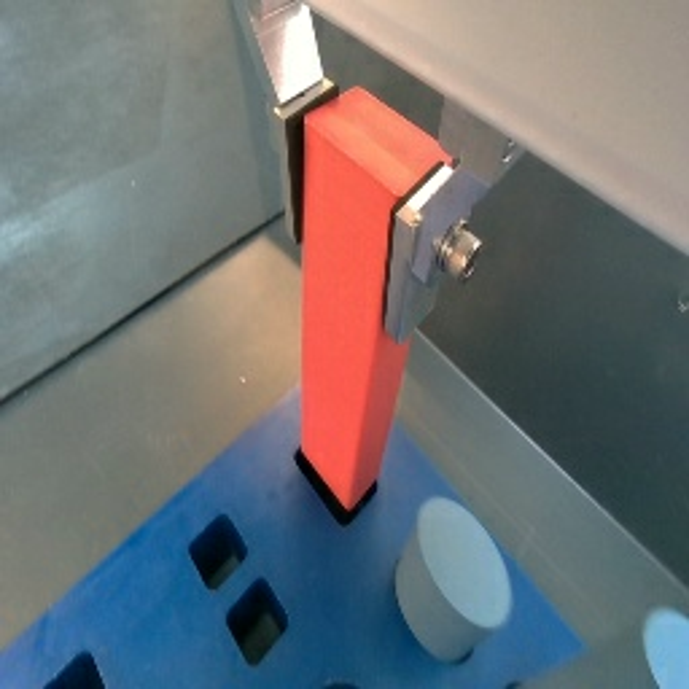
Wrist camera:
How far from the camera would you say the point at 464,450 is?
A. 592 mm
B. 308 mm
B.
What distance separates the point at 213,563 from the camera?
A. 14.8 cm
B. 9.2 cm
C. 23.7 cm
C.
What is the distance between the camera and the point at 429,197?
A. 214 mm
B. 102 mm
B.
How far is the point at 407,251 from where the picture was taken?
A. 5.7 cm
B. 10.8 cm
B.
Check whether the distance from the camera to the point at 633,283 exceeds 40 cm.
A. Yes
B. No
B.
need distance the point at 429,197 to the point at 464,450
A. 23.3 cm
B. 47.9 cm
A.
